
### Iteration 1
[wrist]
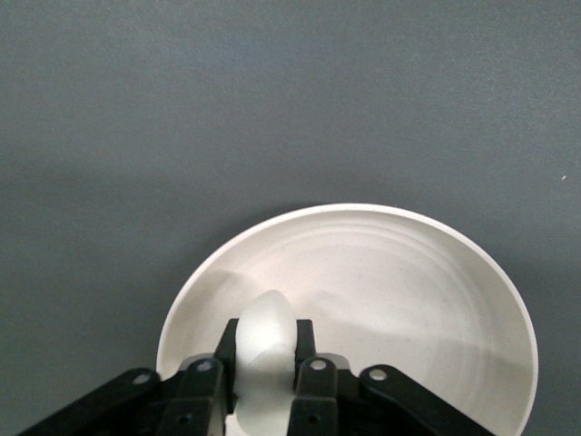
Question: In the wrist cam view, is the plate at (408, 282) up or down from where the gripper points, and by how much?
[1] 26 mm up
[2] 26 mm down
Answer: 1


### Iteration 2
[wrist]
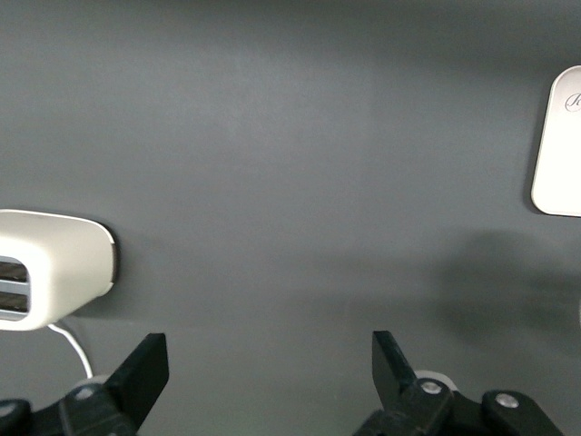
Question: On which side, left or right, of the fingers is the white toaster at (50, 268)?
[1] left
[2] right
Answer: 1

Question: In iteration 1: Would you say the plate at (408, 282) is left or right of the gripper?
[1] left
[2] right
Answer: 2

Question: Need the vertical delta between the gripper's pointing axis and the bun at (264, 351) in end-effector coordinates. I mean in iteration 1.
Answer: 20 mm up

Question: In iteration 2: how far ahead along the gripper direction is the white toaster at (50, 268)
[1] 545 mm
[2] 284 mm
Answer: 2

